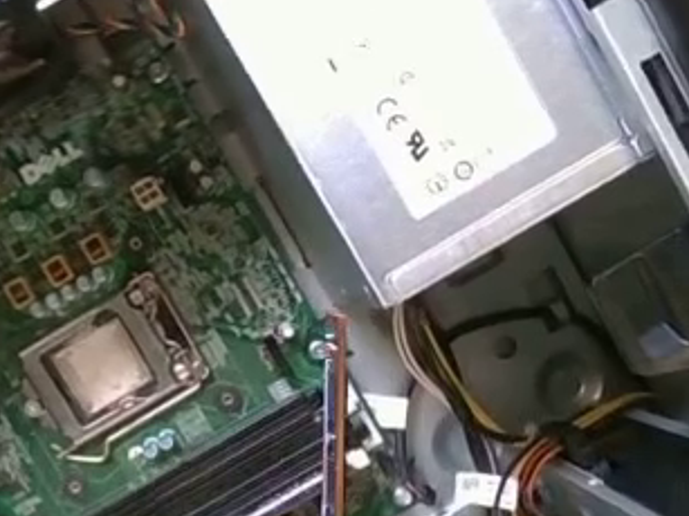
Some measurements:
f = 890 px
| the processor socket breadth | 67 millimetres. |
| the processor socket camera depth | 368 millimetres. |
